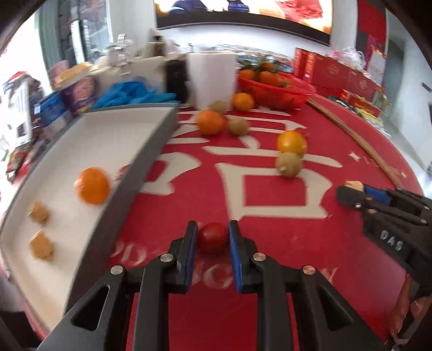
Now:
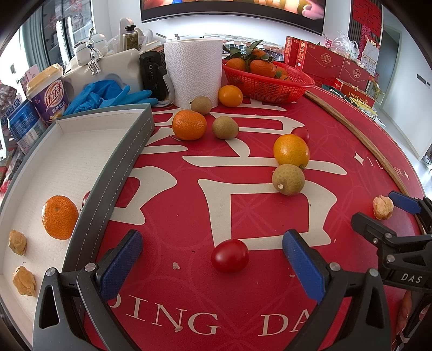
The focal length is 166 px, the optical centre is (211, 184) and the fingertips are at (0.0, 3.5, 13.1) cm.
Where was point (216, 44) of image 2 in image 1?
[232, 58]
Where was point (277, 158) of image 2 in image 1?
[281, 150]
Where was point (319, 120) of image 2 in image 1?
[320, 124]
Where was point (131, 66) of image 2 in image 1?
[157, 71]
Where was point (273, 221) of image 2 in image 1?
[277, 196]
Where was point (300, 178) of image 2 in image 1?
[297, 162]
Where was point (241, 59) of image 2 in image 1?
[251, 70]
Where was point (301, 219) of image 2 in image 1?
[300, 196]
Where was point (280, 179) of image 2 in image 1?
[281, 163]
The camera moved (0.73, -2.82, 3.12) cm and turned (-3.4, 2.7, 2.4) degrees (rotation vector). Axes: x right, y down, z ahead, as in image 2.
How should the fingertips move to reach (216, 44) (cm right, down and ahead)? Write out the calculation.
In image 1: (232, 58)
Lens distortion: too large to triangulate
Estimated depth: about 15.0 cm
Right of the camera: about 0.6 cm
Down from the camera: about -17.0 cm
Offset = (right, down, depth) - fingertips = (0.6, -17.0, 15.0) - (0.0, 3.5, 13.1) = (0.6, -20.5, 1.9) cm
Between the fingers? no
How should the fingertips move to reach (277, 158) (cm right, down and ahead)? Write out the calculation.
In image 1: (281, 150)
Lens distortion: too large to triangulate
Estimated depth: about 13.7 cm
Right of the camera: about 5.8 cm
Down from the camera: about -2.2 cm
Offset = (right, down, depth) - fingertips = (5.8, -2.2, 13.7) - (0.0, 3.5, 13.1) = (5.8, -5.7, 0.6) cm
Between the fingers? no
